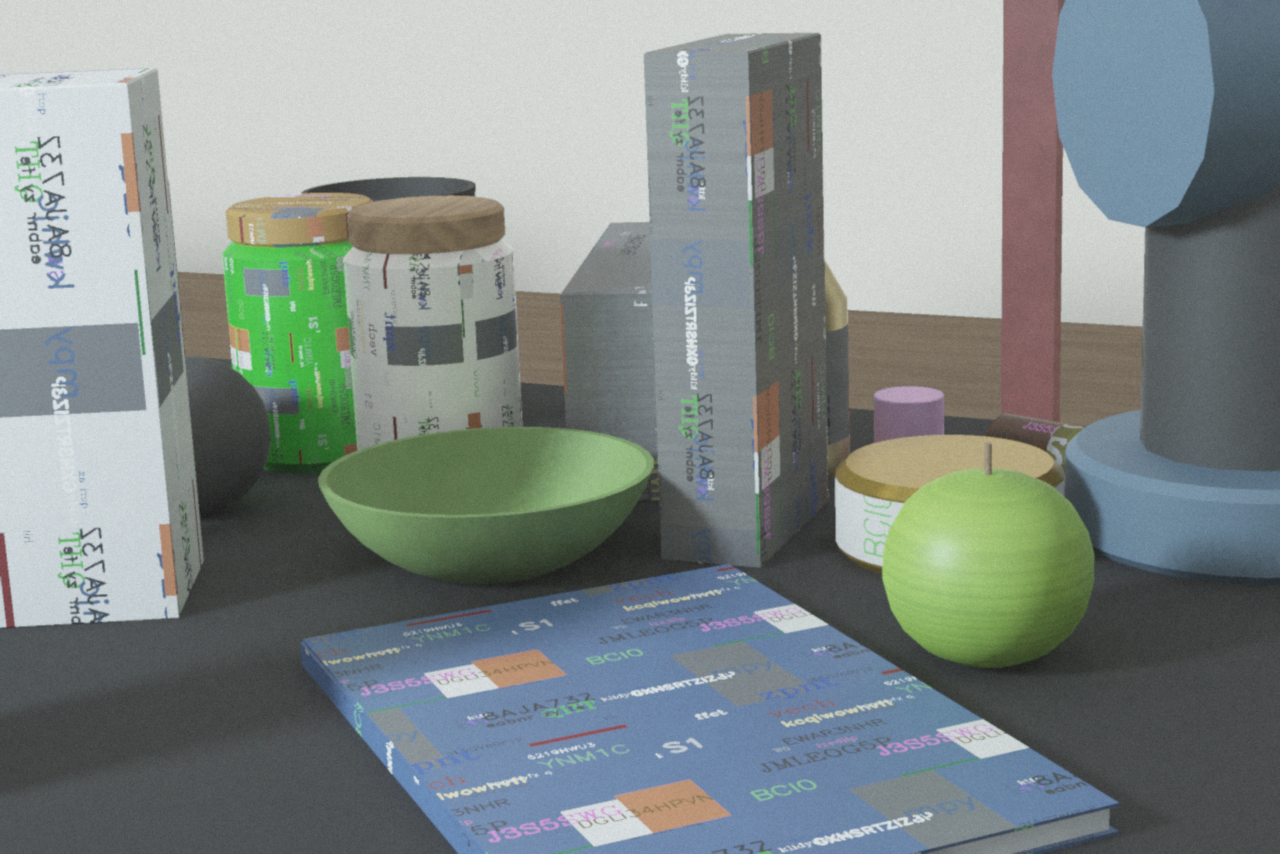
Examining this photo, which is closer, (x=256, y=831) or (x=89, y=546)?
(x=256, y=831)

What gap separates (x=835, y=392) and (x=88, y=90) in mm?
341

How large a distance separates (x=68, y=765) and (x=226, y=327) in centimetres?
516.8

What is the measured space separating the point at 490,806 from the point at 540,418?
466mm

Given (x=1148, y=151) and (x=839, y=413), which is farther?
(x=839, y=413)

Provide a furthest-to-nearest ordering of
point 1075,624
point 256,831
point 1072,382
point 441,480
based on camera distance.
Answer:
point 1072,382, point 441,480, point 1075,624, point 256,831

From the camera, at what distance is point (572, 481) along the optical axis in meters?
0.837

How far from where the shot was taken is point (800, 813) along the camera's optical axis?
1.812 feet

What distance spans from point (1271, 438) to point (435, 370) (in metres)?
0.327

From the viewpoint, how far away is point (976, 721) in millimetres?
608

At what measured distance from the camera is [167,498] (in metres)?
0.739

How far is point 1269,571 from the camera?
737 mm

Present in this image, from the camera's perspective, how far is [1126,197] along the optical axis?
751mm

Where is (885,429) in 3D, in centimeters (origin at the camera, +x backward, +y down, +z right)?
(-91.6, 0.1, 10.7)

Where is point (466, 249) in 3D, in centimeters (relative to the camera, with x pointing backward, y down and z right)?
(-85.2, -7.2, -7.1)

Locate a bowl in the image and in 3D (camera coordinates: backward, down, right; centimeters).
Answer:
(487, 487), at (-84.5, 2.4, -6.1)

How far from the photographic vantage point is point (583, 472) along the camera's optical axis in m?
0.836

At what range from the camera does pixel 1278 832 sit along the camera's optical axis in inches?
21.71
